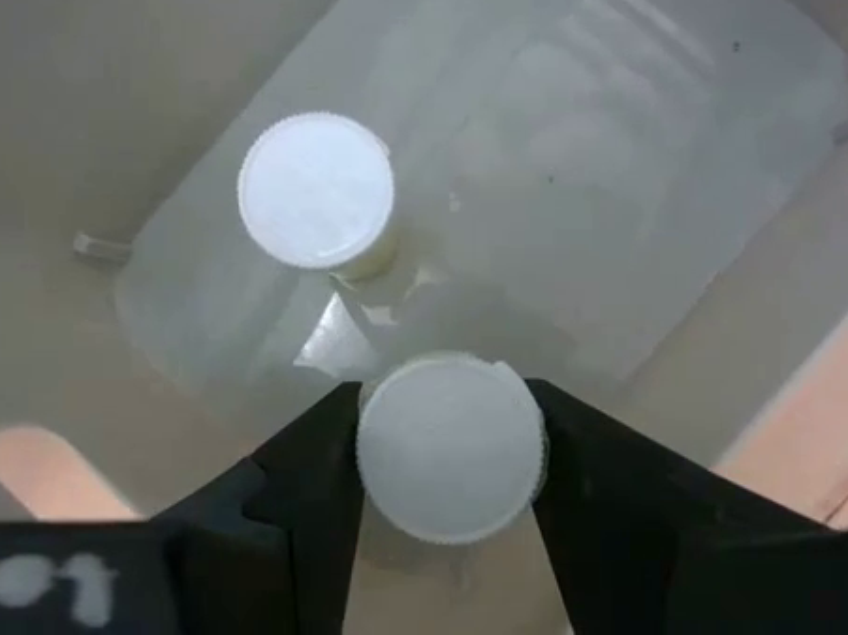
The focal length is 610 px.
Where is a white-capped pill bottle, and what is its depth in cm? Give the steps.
Position in the image: (452, 448)
Opposite edges: (451, 352), (451, 545)
Apparent size = 545 - 352 = 193 px
Physical size ≈ 2.9 cm
Depth = focal length * physical size / apparent size = 610 * 2.9 / 193 = 9.2 cm
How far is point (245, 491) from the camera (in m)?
0.066
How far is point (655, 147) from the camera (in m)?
0.153
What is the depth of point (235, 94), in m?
0.156
